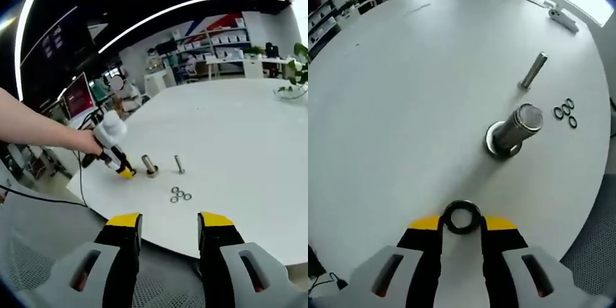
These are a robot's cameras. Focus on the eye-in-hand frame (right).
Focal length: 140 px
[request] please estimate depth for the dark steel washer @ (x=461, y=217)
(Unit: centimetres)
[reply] 12.4 centimetres
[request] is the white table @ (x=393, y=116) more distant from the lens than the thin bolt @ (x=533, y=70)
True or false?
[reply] True
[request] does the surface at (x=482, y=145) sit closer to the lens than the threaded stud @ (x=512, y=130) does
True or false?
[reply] False
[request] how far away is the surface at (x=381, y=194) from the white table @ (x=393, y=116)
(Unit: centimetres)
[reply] 9.2 centimetres
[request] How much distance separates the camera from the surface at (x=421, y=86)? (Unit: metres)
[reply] 0.147 metres
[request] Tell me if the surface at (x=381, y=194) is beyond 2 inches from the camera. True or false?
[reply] True
